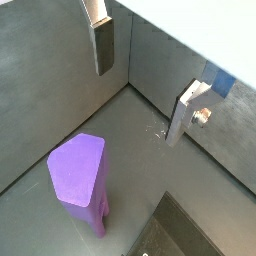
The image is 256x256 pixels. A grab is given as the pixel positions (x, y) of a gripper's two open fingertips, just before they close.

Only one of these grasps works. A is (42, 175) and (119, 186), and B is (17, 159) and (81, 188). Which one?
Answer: A

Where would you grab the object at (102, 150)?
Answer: [[51, 203], [115, 152]]

